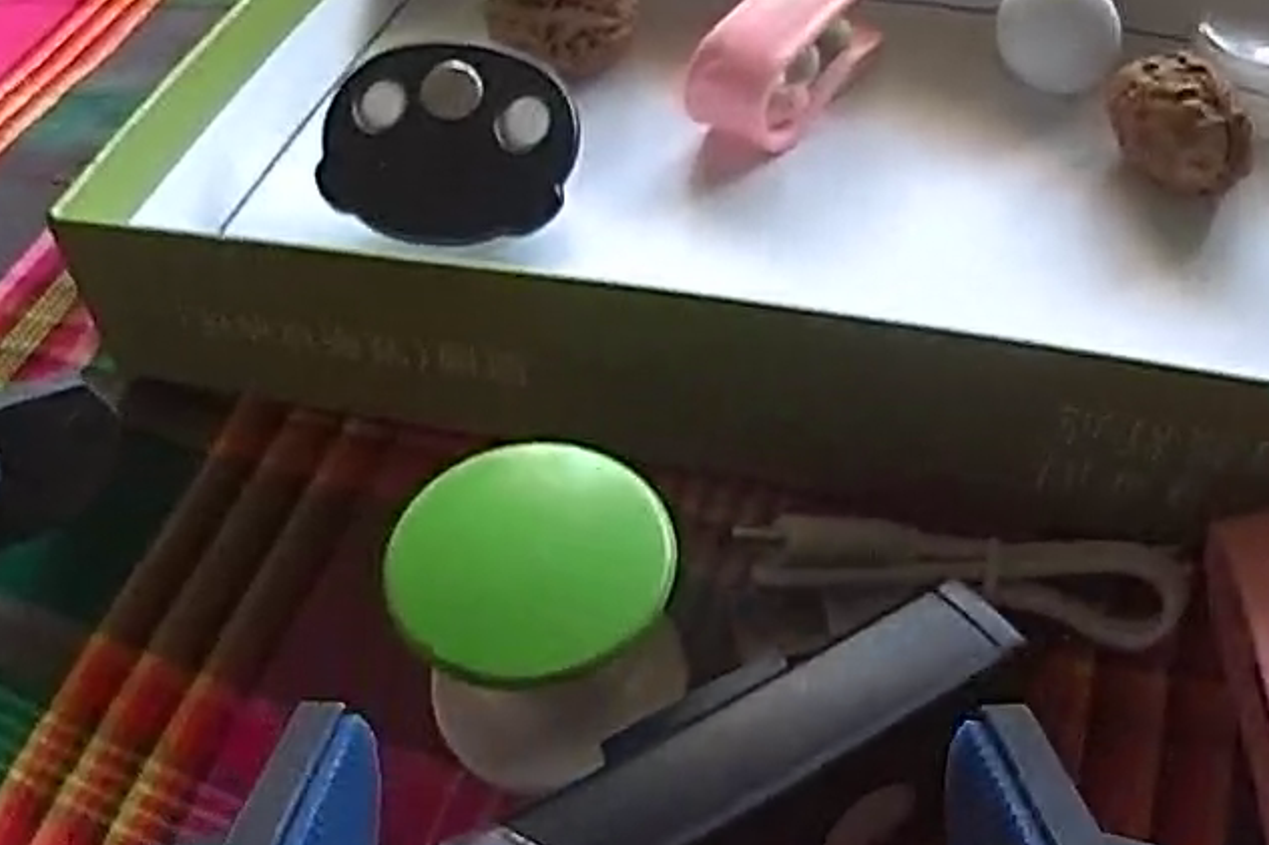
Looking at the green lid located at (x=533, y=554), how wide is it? around 3.3 centimeters
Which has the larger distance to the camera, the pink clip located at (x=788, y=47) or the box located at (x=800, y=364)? the pink clip
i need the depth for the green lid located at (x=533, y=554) around 13.9 centimeters
